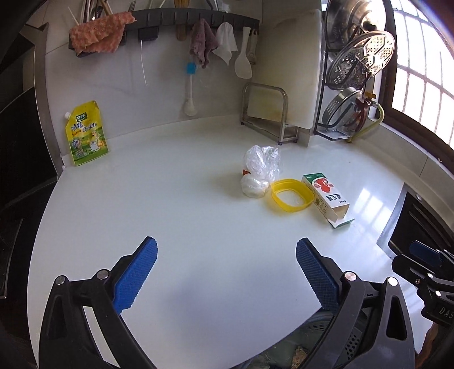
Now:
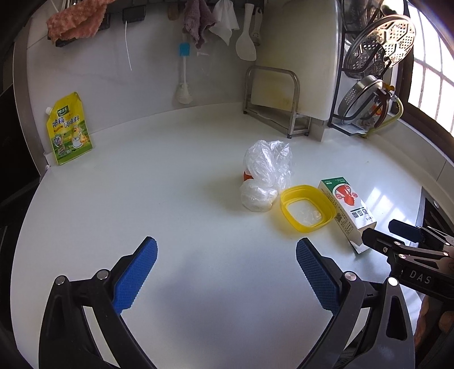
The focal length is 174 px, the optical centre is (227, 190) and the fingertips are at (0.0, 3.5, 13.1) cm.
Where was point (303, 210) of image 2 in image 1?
[289, 196]
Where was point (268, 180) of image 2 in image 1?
[261, 174]
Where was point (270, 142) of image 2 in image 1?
[263, 147]
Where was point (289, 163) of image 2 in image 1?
[278, 164]
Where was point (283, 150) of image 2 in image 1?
[273, 153]
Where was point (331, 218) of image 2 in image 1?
[311, 202]
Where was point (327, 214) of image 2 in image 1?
[308, 199]
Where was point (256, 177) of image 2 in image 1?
[252, 172]
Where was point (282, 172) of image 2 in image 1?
[272, 169]
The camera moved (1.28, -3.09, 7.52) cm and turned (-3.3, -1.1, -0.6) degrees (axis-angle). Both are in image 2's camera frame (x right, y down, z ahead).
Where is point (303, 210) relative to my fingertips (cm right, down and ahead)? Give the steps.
Same point in image 1: (289, 196)
Lens distortion: small
Corrected for the turn = (289, 196) rotated by (3.3, 1.1, 0.6) degrees = (293, 187)
Parallax in y = 187 - 210 = -23 px
Pixels from centre = 187 - 190 = -3 px
Depth = (focal length * move down - pixels from centre * move ahead) / parallax = (174 * (-3.09) - (-3) * 7.52) / (-23) = (-537.66 - (-22.56)) / (-23) = -515.1 / (-23) = 22.4 cm
Right of the camera ~ 10.6 cm
Down from the camera ~ 2.8 cm
From the fingertips = (right, down, depth) - fingertips = (10.6, 2.8, 22.4) - (0.0, 3.5, 13.1) = (10.6, -0.7, 9.3) cm
Would the fingertips close on that exact spot? no
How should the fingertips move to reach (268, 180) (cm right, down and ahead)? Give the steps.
Same point in image 1: (261, 174)
Lens distortion: small
Corrected for the turn = (261, 174) rotated by (3.3, 1.1, 0.6) degrees = (265, 164)
Parallax in y = 164 - 180 = -16 px
Pixels from centre = 164 - 190 = -26 px
Depth = (focal length * move down - pixels from centre * move ahead) / parallax = (174 * (-3.09) - (-26) * 7.52) / (-16) = (-537.66 - (-195.52)) / (-16) = -342.14 / (-16) = 21.4 cm
Right of the camera ~ 5.2 cm
Down from the camera ~ -1.2 cm
From the fingertips = (right, down, depth) - fingertips = (5.2, -1.2, 21.4) - (0.0, 3.5, 13.1) = (5.2, -4.7, 8.3) cm
Would the fingertips close on that exact spot? no
